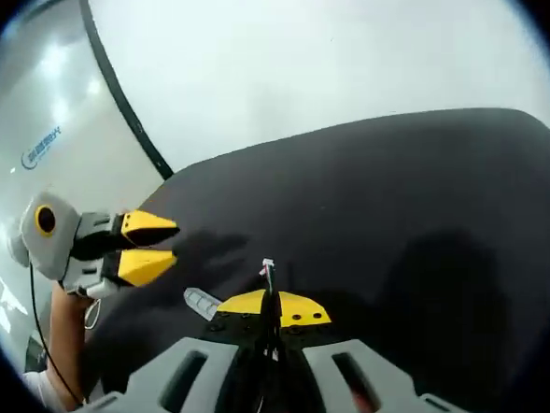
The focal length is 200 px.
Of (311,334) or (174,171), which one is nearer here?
(311,334)

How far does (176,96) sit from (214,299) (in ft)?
2.000

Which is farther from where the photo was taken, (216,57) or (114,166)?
(114,166)

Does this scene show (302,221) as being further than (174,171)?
No

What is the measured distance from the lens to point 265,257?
18.2 centimetres

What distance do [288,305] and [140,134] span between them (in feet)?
3.118

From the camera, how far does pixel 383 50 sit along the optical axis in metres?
0.221

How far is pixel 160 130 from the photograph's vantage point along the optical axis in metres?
0.658

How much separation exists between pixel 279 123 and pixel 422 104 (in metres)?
0.319

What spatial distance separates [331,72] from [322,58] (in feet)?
0.105

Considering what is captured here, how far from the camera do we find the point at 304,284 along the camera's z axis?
14.1 cm

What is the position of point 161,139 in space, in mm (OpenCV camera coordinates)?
(-480, -278, 700)

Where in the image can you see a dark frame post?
(115, 83)

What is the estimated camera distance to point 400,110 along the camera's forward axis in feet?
0.933

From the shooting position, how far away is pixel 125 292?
239mm

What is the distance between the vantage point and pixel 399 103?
0.905 feet

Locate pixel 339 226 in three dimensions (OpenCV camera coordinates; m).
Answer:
(0.057, 0.018, 0.170)

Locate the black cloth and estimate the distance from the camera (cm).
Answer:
[398, 192], 16.3 cm

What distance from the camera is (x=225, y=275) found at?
0.186m

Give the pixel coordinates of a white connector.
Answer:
(268, 263)
